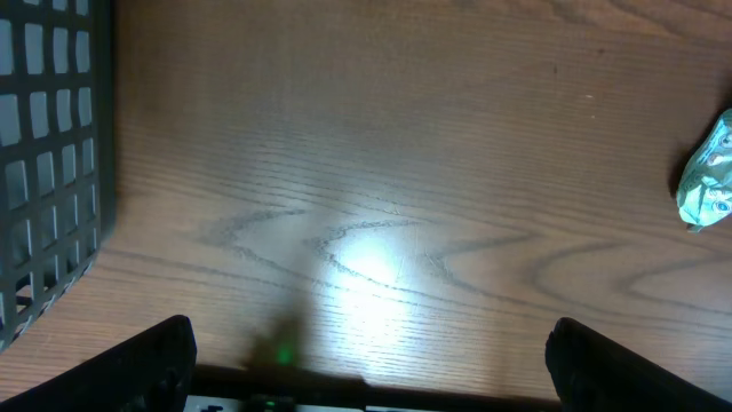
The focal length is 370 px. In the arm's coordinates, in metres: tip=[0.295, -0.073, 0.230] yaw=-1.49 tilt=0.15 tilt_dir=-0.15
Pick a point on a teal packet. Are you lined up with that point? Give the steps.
Teal packet: pixel (705, 187)
Going straight down, the gripper lands at: (359, 161)
Error right in the image ≈ 0.280 m
Error up in the image ≈ -0.011 m
Image right, in the arm's axes = (cos(yaw), sin(yaw)) = (cos(-1.49), sin(-1.49)) = (0.081, -0.997)
Image up, in the arm's axes = (-sin(yaw), cos(yaw)) = (0.997, 0.081)
Move = error right × image right + error up × image up = 0.280 × (0.081, -0.997) + (-0.011) × (0.997, 0.081) = (0.012, -0.280) m
Goal = tip + move = (0.295, -0.073) + (0.012, -0.280) = (0.307, -0.353) m
Distance to move = √(0.012² + (-0.280)²) = 0.280 m
Lined up (within 0.02 m)? 0.280 ≥ 0.02, so no
